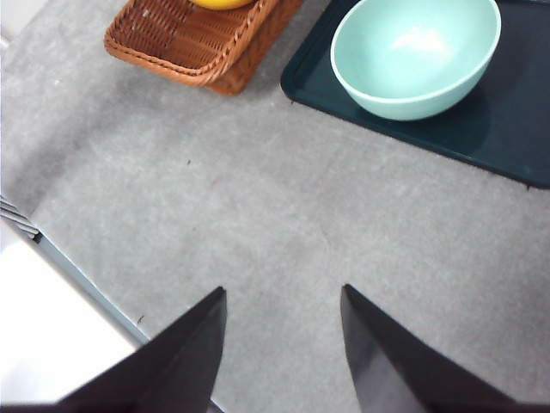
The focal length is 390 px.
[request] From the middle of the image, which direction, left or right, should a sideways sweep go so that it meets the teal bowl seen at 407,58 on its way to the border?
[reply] right
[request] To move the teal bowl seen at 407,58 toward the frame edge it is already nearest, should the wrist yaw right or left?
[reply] left
